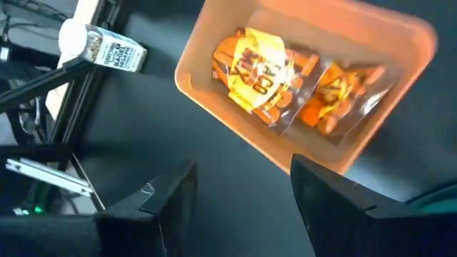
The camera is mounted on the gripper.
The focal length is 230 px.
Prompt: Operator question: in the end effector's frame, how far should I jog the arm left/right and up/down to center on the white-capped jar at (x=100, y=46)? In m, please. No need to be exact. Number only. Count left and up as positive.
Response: +0.18, +0.05

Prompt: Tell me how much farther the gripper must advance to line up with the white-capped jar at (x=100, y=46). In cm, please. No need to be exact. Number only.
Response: 24

